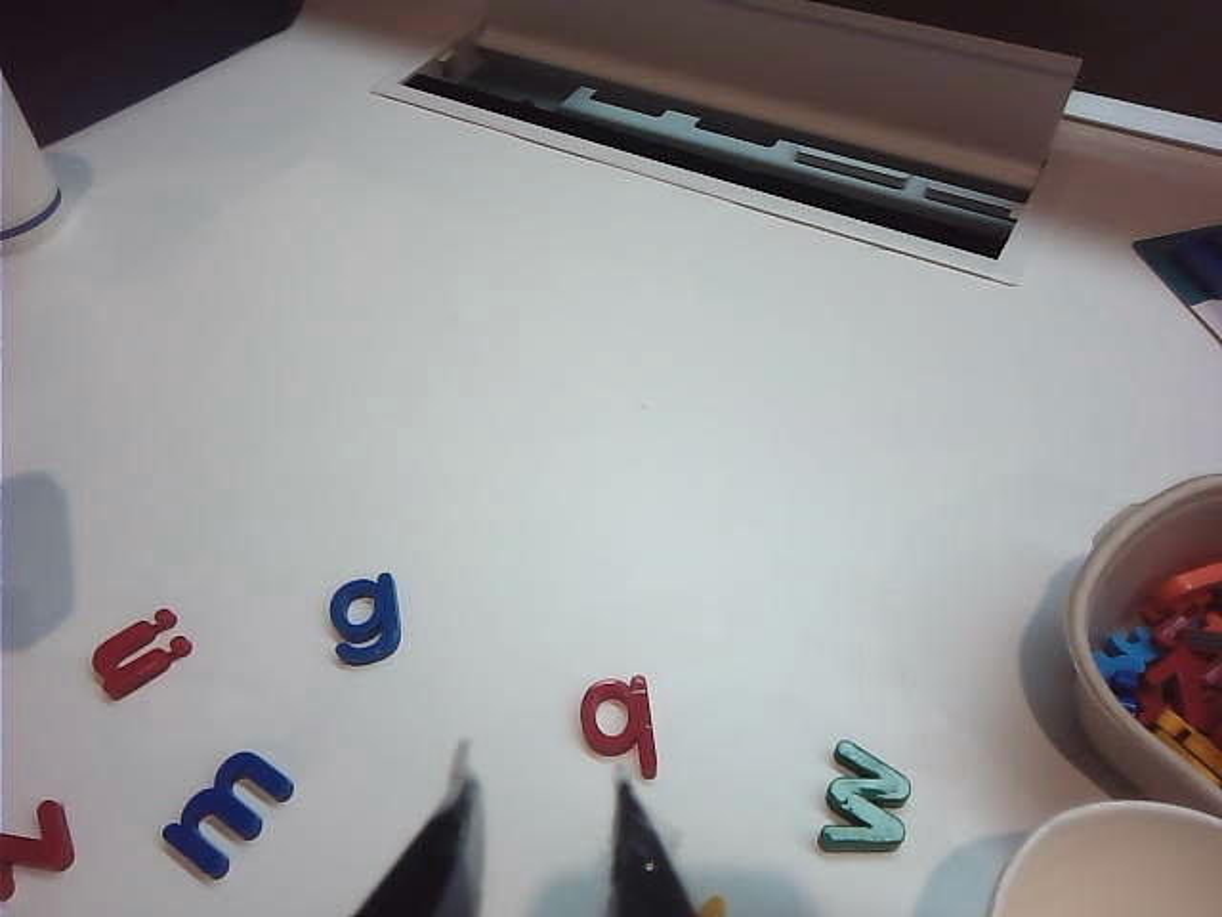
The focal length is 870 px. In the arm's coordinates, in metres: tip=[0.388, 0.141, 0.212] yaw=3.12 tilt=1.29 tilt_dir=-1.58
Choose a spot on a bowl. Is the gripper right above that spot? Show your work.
Bowl: at (1138, 556)
Where the gripper would land: below the picture
Gap right in the picture ≈ 0.164 m
Gap up in the picture ≈ 0.129 m
Picture right, in the arm's axes = (cos(yaw), sin(yaw)) = (cos(3.12), sin(3.12)) = (-1.000, 0.022)
Picture up, in the arm's axes = (-sin(yaw), cos(yaw)) = (-0.022, -1.000)
Move = gap right × picture right + gap up × picture up = 0.164 × (-1.000, 0.022) + 0.129 × (-0.022, -1.000) = (-0.167, -0.125) m
Target = tip + move = (0.388, 0.141) + (-0.167, -0.125) = (0.221, 0.016) m
Distance to move = √((-0.167)² + (-0.125)²) = 0.209 m
Lined up (within 0.02 m)? 0.209 ≥ 0.02, so no
